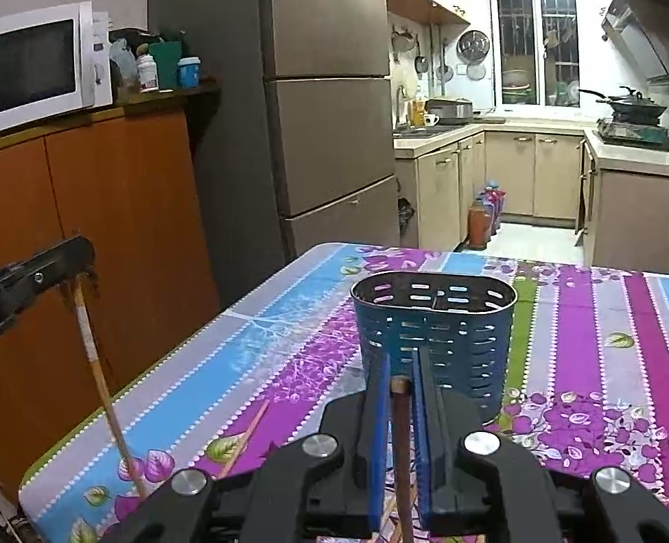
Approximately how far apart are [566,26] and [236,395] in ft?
12.330

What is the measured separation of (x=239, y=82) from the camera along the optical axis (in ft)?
3.298

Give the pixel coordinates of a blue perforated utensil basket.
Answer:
(434,338)

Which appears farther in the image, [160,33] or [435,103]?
[435,103]

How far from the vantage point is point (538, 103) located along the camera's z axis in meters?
3.121

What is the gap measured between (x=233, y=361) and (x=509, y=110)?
3463 mm

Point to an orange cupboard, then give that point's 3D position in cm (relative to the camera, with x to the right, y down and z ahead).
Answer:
[118, 210], at (-52.1, -14.0, 90.4)

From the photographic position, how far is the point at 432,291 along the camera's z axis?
1.391 feet

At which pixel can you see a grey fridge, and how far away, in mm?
(289, 84), 965 mm

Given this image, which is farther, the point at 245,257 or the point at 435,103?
the point at 435,103

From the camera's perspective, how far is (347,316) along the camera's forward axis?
2.098 feet

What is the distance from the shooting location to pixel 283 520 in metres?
0.061

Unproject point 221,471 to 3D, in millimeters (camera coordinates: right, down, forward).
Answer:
(-121, 201, 384)

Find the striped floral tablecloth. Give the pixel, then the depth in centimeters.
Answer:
(618, 331), 48.6 centimeters

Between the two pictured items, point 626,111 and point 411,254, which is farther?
point 626,111

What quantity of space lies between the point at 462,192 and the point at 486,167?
699 millimetres

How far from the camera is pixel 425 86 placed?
3.212m

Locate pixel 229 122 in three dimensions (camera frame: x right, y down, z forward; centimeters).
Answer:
(-29.5, -39.9, 107.1)

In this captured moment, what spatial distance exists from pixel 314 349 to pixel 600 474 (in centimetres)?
52.1

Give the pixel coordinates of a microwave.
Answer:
(21,74)

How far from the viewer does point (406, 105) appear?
2.912 metres

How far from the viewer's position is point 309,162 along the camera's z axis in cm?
107.9
